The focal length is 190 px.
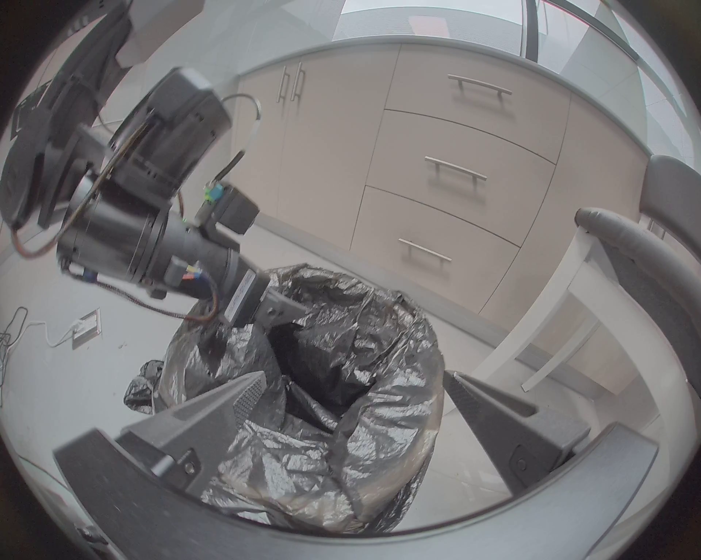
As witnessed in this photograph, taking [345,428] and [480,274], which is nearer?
[345,428]

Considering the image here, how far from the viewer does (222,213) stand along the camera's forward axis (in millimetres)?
119

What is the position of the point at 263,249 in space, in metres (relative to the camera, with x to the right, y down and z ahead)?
(-0.363, -0.127, 0.742)

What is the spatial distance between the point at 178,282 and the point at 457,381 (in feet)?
0.54

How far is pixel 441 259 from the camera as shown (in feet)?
1.60

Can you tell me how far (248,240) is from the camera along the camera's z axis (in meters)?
0.78

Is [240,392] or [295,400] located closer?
[240,392]

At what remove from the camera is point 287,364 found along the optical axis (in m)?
0.21

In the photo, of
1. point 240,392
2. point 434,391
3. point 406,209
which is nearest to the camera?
point 240,392

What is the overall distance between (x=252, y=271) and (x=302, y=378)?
5.63 inches

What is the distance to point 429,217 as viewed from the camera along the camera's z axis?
0.46 m

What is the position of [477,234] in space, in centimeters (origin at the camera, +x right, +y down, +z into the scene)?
(31.8, -11.3, 41.4)

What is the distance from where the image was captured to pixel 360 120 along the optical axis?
0.43 metres

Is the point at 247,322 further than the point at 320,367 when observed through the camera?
No

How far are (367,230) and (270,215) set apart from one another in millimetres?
471

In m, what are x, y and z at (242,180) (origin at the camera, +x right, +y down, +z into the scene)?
(-0.524, -0.483, 0.778)

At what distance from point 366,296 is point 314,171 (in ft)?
1.77

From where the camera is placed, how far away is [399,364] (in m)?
0.15

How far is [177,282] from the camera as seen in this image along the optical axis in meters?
0.09

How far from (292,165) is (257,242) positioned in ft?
1.20

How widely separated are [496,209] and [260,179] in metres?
0.86

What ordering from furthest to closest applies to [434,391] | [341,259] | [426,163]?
[341,259]
[426,163]
[434,391]

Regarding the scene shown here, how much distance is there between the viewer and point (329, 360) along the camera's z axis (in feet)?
0.62
